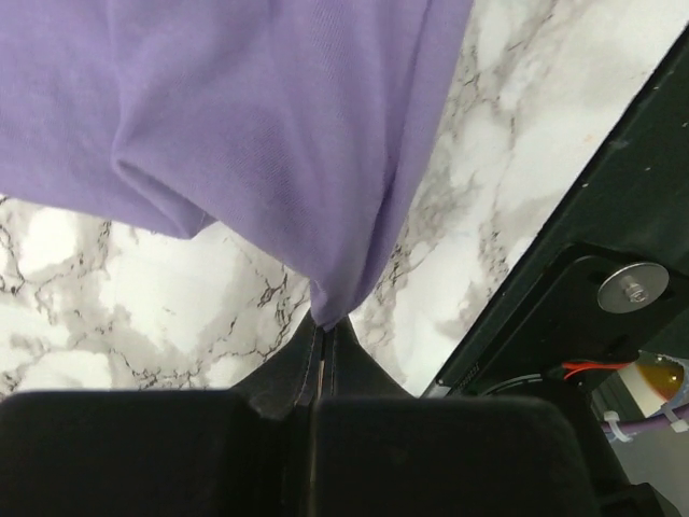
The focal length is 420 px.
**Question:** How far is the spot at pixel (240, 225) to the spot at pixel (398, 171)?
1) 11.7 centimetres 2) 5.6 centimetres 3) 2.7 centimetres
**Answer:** 2

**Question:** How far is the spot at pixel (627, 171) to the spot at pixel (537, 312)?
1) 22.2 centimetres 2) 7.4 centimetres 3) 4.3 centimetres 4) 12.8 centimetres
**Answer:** 2

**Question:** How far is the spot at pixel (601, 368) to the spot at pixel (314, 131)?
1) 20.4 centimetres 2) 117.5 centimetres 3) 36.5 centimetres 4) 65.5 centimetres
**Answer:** 1

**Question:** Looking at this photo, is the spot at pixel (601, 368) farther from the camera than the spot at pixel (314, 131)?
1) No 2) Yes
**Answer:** 2

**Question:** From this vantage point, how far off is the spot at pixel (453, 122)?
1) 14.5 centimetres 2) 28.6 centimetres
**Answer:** 1

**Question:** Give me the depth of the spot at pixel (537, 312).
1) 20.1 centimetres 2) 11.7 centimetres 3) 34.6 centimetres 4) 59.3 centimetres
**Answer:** 1

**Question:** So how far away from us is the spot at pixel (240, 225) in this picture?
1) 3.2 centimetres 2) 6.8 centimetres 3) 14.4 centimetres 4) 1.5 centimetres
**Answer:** 3

